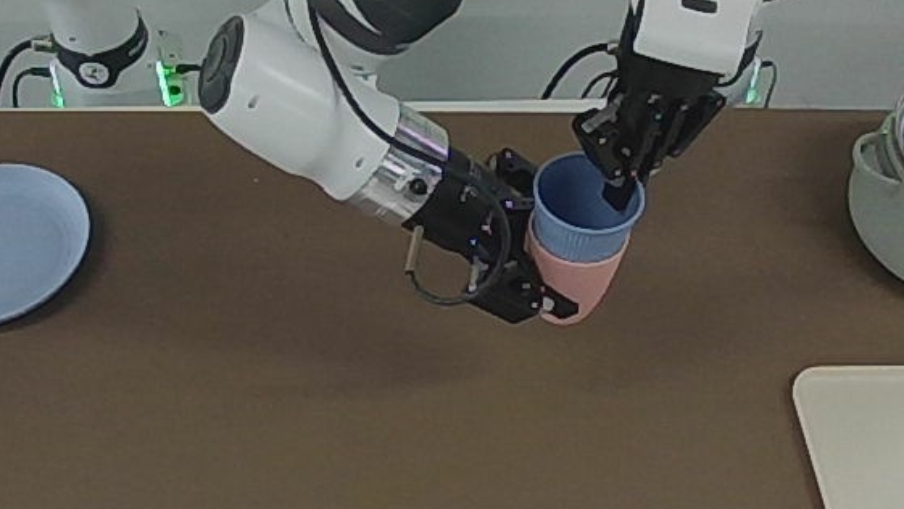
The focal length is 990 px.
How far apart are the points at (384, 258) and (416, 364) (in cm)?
14.7
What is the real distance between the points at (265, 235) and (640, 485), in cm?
49.5
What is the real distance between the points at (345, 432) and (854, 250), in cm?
61.2
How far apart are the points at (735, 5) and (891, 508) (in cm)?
57.0
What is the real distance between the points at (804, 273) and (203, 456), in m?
0.681
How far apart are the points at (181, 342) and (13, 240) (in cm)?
23.8
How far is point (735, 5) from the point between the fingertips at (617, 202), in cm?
22.3
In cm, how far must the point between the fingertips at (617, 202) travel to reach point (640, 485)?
30.8
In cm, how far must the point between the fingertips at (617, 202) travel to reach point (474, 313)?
30.9
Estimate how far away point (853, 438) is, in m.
0.980
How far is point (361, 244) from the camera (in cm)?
112.5
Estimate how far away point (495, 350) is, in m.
1.043
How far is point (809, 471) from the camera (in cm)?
95.8
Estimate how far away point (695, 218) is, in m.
1.154
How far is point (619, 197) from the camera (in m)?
0.775
